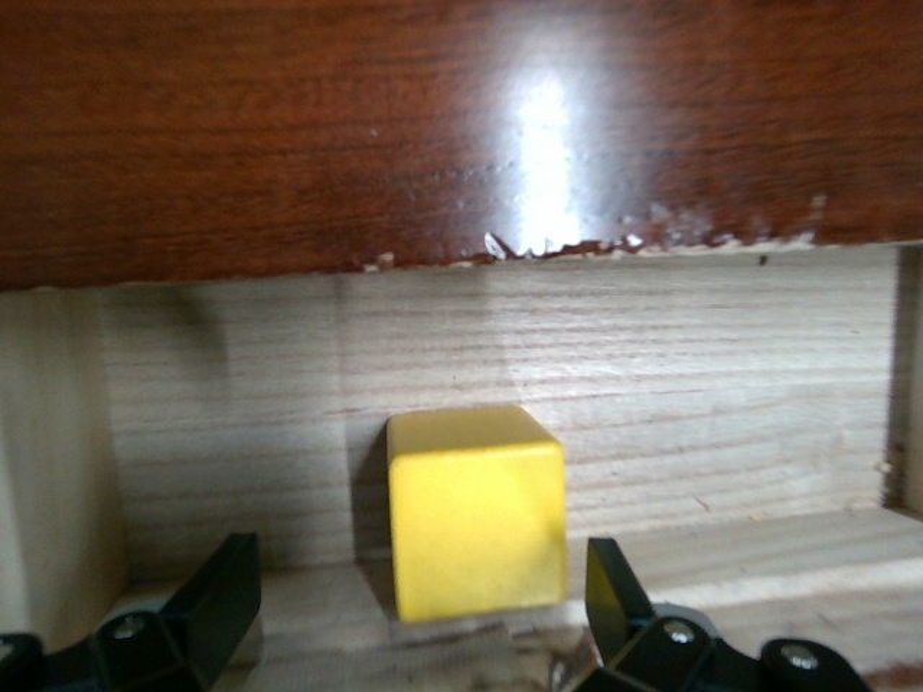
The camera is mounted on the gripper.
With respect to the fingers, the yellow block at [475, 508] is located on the right.
